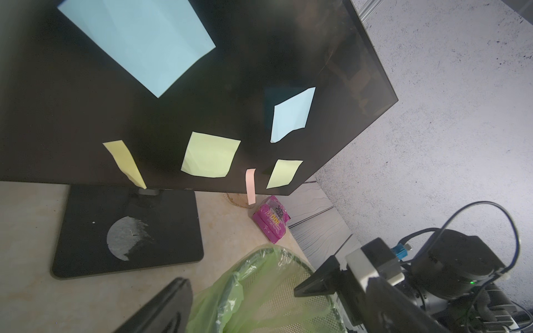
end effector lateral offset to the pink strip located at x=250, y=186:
left by 1.6 in
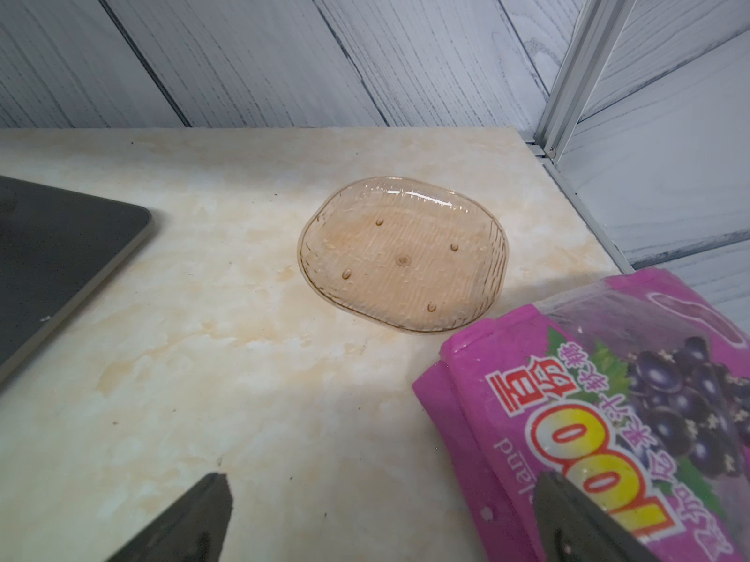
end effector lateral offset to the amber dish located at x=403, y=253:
right by 0.5 in
